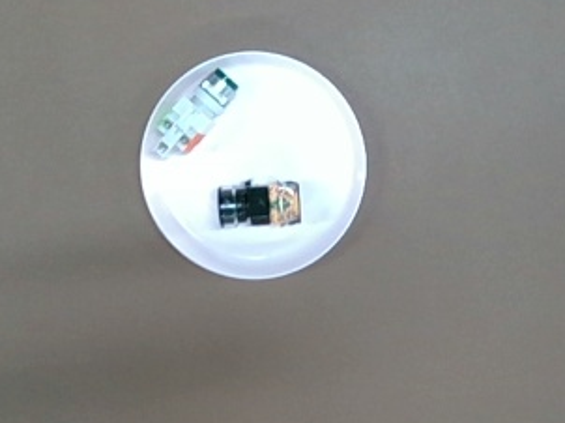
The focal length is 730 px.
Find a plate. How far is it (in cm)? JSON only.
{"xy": [287, 128], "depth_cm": 60.0}
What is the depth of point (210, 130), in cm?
60.2
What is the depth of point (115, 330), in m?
0.634
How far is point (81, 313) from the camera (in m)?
0.632
